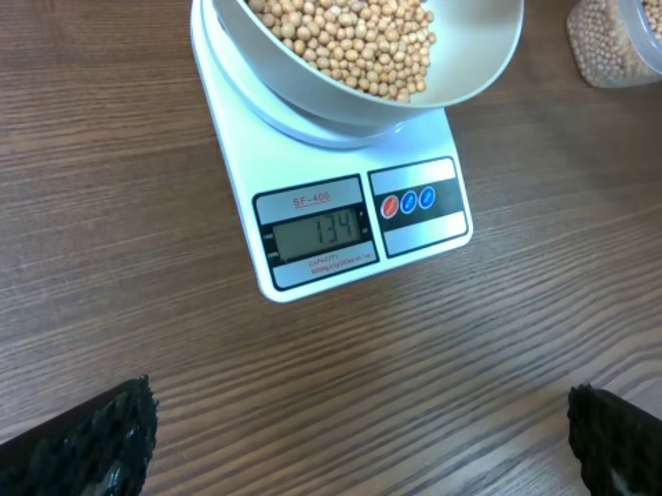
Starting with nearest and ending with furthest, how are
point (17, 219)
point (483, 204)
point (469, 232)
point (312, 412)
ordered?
point (17, 219) < point (312, 412) < point (469, 232) < point (483, 204)

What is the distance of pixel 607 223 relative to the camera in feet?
1.22

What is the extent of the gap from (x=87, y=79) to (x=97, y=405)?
22.4 centimetres

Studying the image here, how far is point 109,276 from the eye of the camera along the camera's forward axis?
0.786ft

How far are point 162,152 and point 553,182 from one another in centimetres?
29.6

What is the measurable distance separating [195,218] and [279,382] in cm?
10.4

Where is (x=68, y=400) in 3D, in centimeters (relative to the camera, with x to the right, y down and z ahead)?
(-12.5, 7.3, 22.6)

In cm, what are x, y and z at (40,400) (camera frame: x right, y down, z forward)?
(-13.6, 7.2, 22.2)

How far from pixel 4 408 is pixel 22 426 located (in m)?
0.01

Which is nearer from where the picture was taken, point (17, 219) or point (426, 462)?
point (17, 219)

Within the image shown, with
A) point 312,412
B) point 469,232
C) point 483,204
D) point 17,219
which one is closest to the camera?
point 17,219

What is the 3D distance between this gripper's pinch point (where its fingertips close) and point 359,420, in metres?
0.19

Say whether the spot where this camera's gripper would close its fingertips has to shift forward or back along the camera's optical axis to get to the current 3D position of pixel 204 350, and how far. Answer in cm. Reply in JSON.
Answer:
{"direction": "forward", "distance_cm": 15.4}

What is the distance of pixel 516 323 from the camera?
0.32 meters

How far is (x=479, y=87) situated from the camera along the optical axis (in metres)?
0.21

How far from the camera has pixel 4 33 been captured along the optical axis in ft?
0.79

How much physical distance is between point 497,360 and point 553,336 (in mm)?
59

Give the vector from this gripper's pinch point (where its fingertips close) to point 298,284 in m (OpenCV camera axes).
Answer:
(-0.026, -0.013, 0.161)

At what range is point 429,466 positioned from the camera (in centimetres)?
28.3

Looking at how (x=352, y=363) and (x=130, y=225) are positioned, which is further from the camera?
(x=352, y=363)

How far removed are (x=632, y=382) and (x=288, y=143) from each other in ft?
1.13

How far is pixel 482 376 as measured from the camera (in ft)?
1.00

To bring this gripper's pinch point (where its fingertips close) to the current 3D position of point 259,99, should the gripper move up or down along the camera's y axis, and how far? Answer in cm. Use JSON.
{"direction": "up", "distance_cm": 11.3}

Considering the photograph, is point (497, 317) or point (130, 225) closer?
point (130, 225)

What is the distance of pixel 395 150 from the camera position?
282 millimetres

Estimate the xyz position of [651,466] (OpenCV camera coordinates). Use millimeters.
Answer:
(52, 36, 68)

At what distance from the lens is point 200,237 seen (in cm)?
25.7
